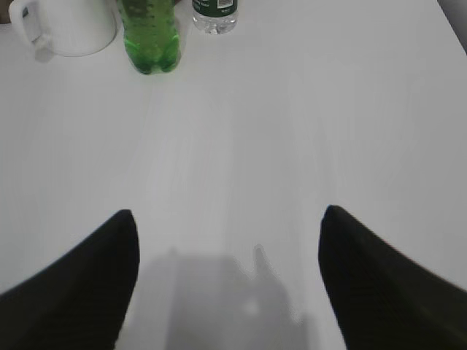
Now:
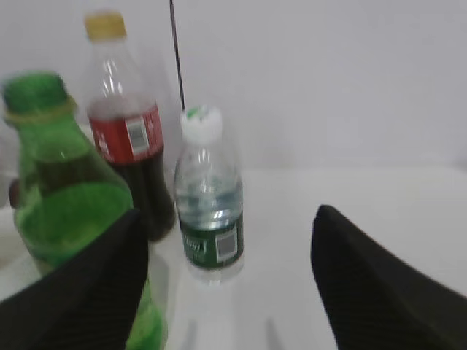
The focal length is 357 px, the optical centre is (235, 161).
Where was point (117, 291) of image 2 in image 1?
on the gripper
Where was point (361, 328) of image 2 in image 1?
on the gripper
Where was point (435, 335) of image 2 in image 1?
on the gripper
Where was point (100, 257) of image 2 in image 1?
on the gripper
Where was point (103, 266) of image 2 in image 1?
on the gripper
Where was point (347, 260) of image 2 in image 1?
on the gripper
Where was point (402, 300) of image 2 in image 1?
on the gripper
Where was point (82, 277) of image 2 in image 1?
on the gripper
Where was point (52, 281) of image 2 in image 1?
on the gripper
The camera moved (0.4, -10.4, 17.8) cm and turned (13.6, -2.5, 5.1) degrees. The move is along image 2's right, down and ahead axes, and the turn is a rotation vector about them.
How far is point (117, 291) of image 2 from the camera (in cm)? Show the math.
In image 1: it moves with the camera, so can't triangulate
Depth ≈ 9.4 cm
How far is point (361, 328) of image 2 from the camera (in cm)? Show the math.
In image 1: it moves with the camera, so can't triangulate
Depth ≈ 8.3 cm
